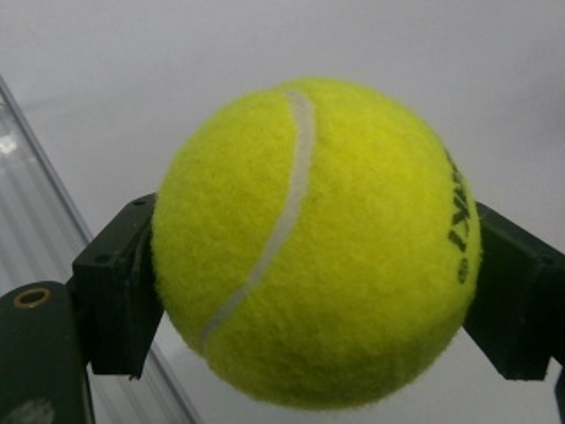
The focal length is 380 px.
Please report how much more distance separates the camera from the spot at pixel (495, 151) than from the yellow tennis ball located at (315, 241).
Something like 0.252 m.

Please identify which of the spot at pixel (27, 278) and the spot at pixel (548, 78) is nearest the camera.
The spot at pixel (27, 278) is closest.

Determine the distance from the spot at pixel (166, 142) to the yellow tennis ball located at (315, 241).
I'd say 0.208 m.

